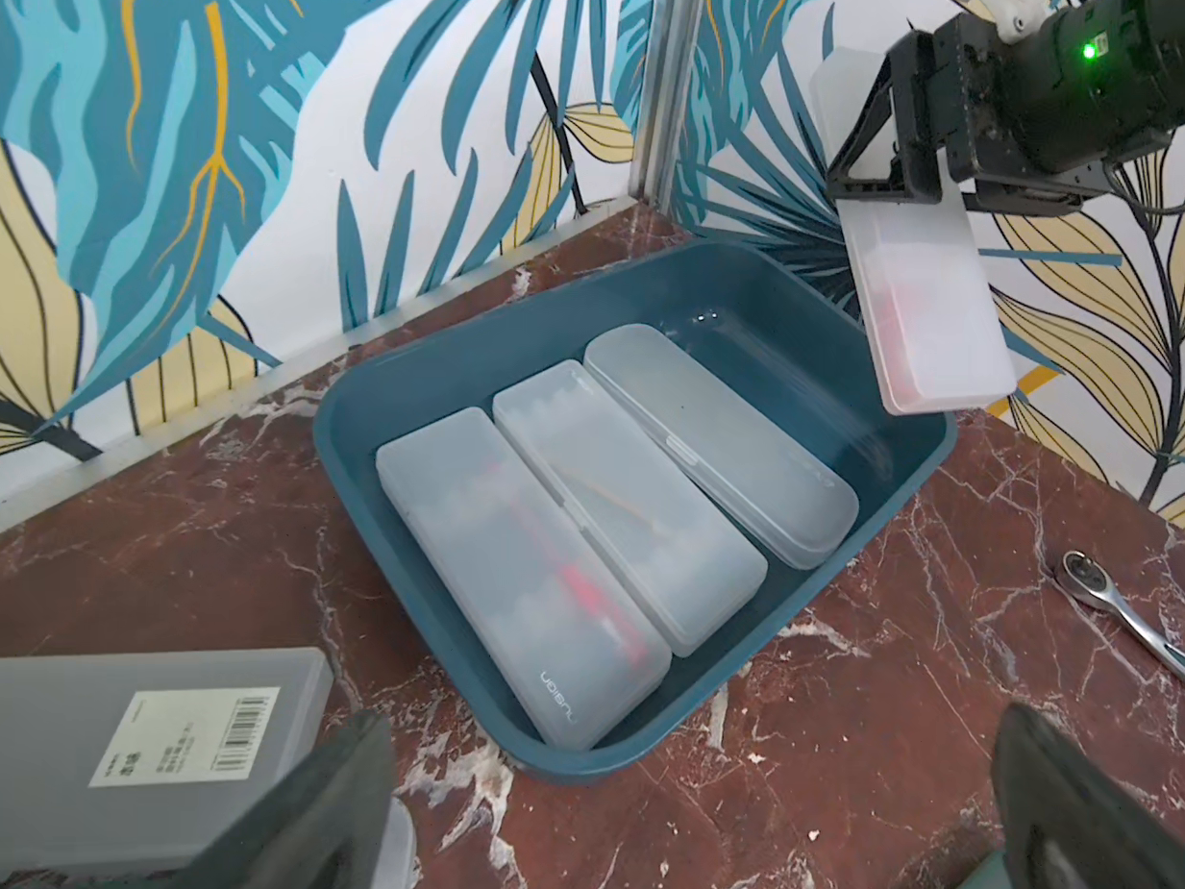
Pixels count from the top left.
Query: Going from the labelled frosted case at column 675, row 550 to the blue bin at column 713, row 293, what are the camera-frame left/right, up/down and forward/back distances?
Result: 1.1 inches right, 6.2 inches up and 7.2 inches forward
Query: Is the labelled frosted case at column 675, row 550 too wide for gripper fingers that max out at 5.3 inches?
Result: Nope
